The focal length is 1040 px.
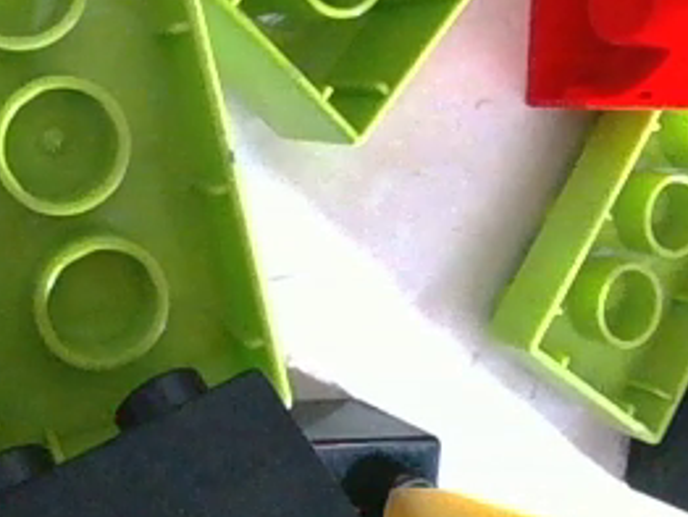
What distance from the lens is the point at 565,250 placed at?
16.1cm

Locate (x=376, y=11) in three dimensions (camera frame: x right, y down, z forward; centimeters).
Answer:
(0.4, -3.3, 13.8)

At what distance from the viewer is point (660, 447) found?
185 millimetres

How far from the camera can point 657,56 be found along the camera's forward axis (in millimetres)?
149

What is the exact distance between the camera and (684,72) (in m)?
0.145

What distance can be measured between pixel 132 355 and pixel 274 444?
0.063 feet

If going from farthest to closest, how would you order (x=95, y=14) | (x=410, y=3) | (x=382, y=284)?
(x=382, y=284) > (x=410, y=3) > (x=95, y=14)

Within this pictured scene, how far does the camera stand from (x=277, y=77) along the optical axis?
0.397 feet

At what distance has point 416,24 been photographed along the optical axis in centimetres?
13.1

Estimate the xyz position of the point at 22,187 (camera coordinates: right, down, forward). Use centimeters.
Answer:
(-2.9, -0.6, 9.2)

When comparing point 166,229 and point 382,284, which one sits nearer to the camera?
point 166,229

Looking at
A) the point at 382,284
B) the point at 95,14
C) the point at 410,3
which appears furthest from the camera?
the point at 382,284

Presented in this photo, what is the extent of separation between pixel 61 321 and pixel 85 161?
16 mm

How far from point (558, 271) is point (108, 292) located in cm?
8.1

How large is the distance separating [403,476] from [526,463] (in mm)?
45

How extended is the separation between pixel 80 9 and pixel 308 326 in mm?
72

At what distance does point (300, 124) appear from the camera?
5.14 inches

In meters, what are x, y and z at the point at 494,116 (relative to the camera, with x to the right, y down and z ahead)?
(0.023, -0.022, 0.165)

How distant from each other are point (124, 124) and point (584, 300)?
0.304 ft

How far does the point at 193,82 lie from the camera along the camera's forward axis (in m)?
0.096

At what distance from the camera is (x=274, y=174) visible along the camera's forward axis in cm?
14.6

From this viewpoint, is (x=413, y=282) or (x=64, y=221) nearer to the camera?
(x=64, y=221)

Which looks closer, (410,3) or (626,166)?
(410,3)
